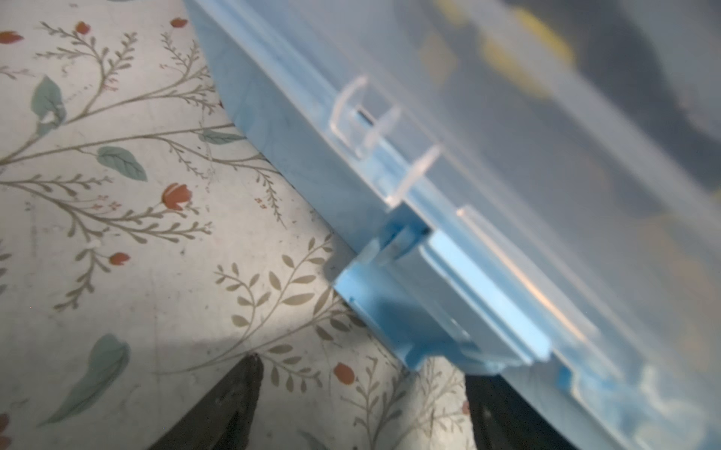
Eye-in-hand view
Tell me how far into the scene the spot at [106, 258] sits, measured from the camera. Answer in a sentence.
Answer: Seen from the camera, the spot at [106, 258] lies at a depth of 9.9 centimeters.
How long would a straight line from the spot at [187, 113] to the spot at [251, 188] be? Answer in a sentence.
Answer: The segment joining the spot at [187, 113] and the spot at [251, 188] has a length of 4.8 centimeters.
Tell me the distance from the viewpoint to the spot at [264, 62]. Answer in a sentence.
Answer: The z-distance from the camera to the spot at [264, 62] is 6.2 centimeters.
